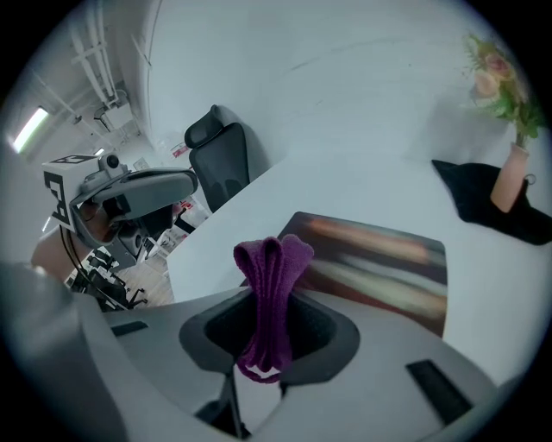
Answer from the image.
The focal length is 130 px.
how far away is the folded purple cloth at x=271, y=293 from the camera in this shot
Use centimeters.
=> 9.0 centimeters.
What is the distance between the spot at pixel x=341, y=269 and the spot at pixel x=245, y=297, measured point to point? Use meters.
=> 0.115 meters.
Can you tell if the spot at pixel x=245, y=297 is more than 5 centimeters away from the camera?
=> Yes.
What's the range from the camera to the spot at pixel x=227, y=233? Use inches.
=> 11.2 inches.
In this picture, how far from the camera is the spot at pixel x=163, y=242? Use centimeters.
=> 152.0 centimeters.
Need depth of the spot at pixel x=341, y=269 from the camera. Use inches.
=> 5.6 inches.
